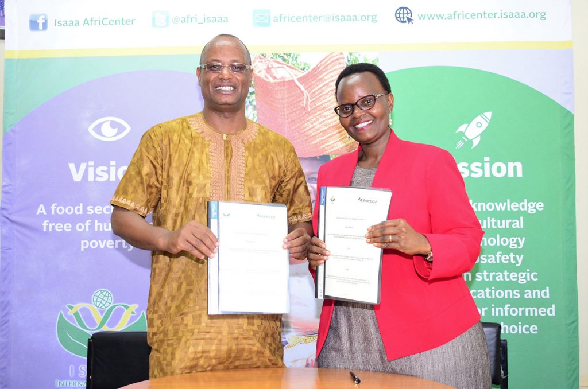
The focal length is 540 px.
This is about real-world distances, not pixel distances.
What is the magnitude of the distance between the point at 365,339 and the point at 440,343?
12.0 inches

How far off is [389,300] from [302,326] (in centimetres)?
197

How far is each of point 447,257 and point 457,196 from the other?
0.29 meters

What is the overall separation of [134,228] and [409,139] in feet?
8.38

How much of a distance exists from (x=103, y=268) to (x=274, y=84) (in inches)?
77.7

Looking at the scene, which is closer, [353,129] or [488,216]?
[353,129]

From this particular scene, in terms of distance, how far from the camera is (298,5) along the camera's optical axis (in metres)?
4.25

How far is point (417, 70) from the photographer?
423 centimetres

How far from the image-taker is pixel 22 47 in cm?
429

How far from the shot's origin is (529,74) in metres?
4.18

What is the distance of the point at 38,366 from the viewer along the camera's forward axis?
13.7 ft

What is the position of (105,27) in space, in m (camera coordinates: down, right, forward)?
(-1.33, -1.50, 4.29)

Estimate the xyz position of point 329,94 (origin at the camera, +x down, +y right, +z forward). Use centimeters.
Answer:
(-79, 28, 425)

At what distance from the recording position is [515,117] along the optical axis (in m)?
4.16

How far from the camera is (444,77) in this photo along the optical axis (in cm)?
422

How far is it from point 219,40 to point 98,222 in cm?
227

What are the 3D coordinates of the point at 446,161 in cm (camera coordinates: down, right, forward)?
(-14, 66, 232)

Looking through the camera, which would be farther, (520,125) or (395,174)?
(520,125)

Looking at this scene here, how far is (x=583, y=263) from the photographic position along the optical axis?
4348 millimetres

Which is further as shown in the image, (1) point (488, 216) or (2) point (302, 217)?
(1) point (488, 216)

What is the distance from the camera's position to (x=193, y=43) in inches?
168
